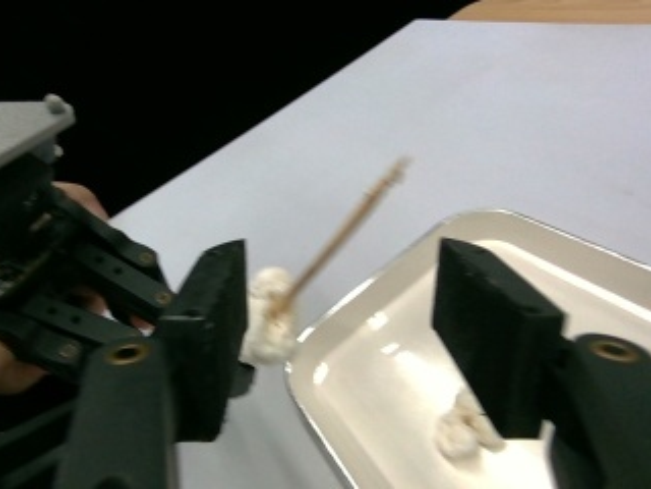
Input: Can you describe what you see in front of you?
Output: A shallow, pale container with rounded corners sits on a light-coloured surface, with a small whitish lump inside it. To its left is another whitish lump with a thin brown stick poking out of it. Black gripper parts fill the lower left and right of the view, and a hand is partly visible at the left edge.
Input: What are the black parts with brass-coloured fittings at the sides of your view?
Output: They look like parts of a gripper, including its fingers.
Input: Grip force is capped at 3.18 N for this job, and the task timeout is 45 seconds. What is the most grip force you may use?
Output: 3.18 N
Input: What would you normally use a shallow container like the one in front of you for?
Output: It is normally used for holding or carrying things.
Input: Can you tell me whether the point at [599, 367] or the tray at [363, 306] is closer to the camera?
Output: point at [599, 367]
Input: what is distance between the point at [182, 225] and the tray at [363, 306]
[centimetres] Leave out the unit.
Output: 25.1
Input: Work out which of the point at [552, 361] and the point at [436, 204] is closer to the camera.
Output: point at [552, 361]
